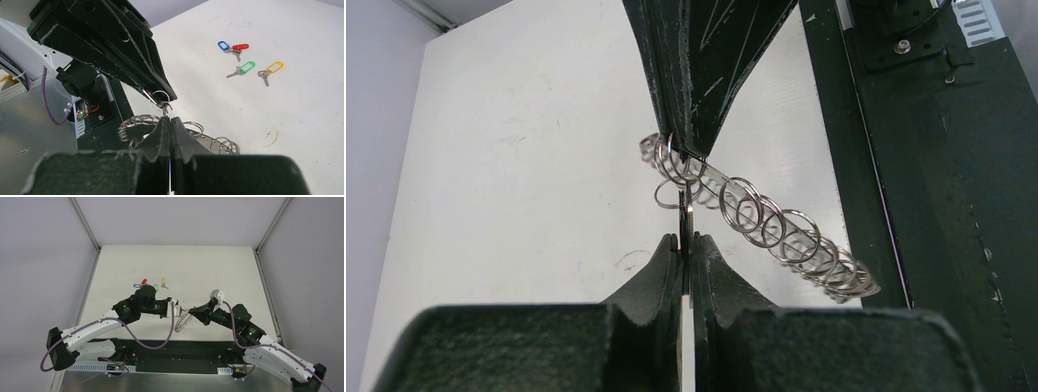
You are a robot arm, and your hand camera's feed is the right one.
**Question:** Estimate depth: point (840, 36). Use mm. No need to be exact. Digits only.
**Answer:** 380

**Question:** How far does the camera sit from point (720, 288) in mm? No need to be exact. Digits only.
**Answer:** 87

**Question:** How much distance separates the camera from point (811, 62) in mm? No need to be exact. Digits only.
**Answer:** 385

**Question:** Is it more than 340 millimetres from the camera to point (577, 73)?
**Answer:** Yes

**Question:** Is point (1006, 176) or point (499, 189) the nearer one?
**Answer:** point (1006, 176)

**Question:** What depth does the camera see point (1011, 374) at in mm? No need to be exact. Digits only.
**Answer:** 262

